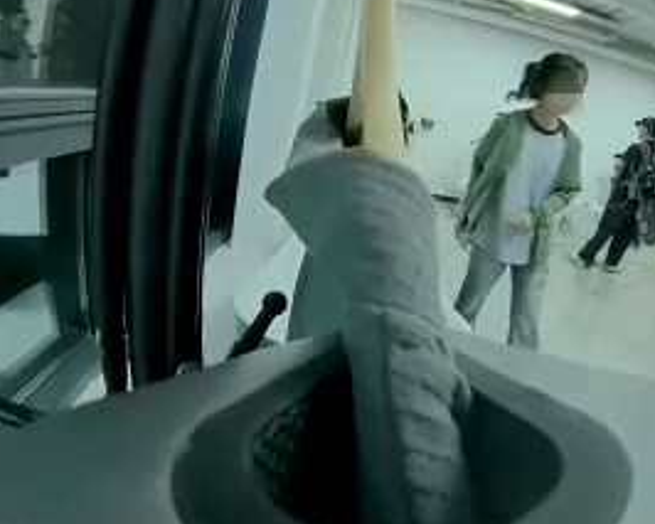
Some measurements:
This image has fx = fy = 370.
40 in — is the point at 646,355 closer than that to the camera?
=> Nope
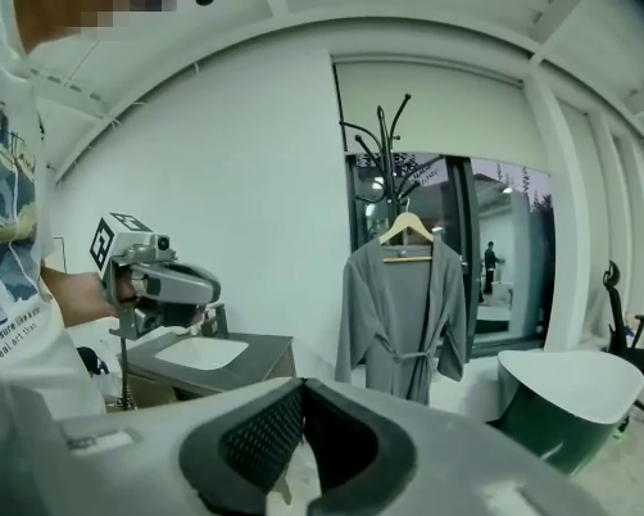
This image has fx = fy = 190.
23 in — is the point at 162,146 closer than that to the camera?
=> Nope
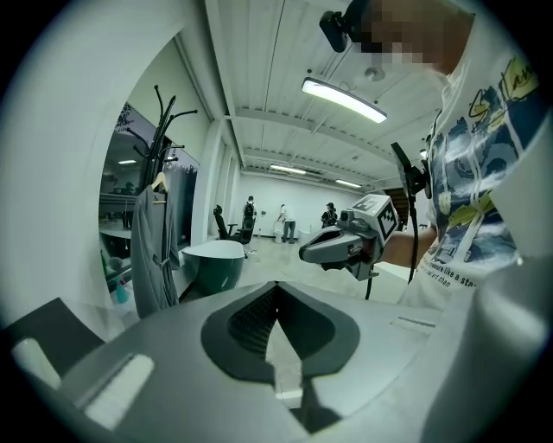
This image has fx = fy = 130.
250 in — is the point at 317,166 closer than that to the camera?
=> Yep
